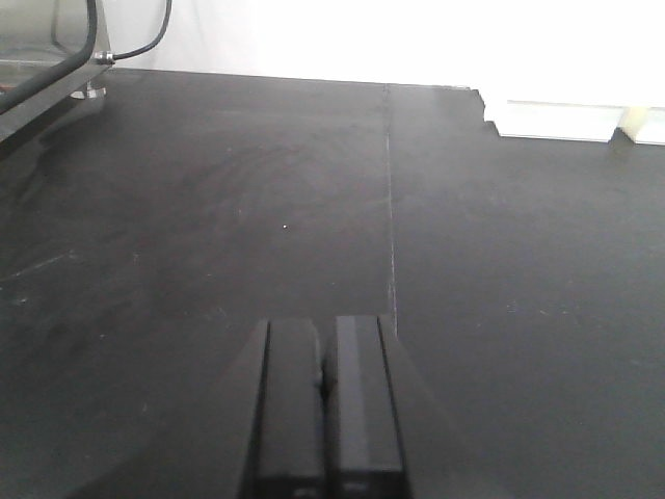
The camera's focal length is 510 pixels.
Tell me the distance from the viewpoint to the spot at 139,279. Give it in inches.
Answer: About 15.0 in.
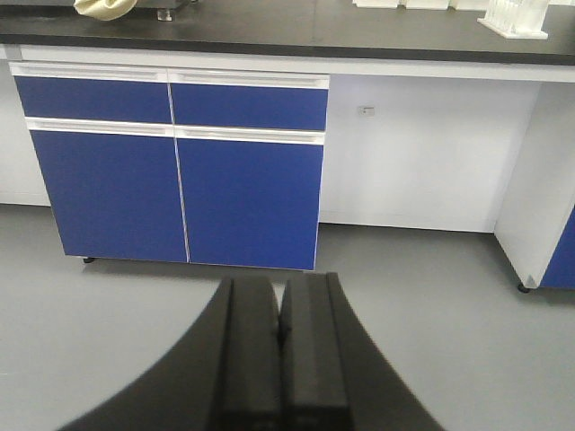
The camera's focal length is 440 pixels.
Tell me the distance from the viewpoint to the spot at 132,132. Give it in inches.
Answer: About 45.2 in.
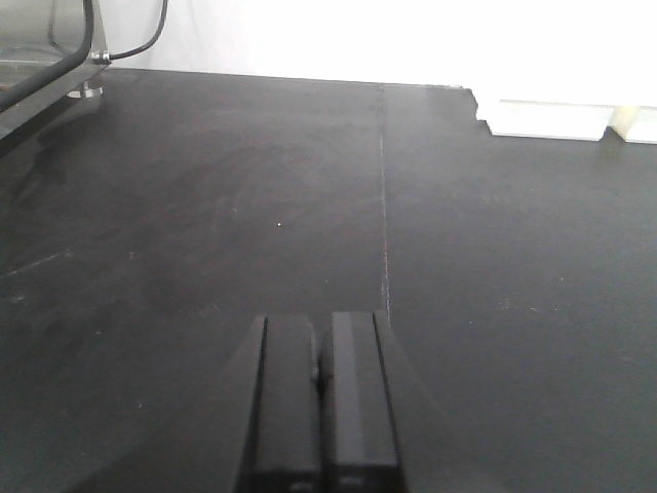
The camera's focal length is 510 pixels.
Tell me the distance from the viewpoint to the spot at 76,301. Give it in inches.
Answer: About 13.9 in.
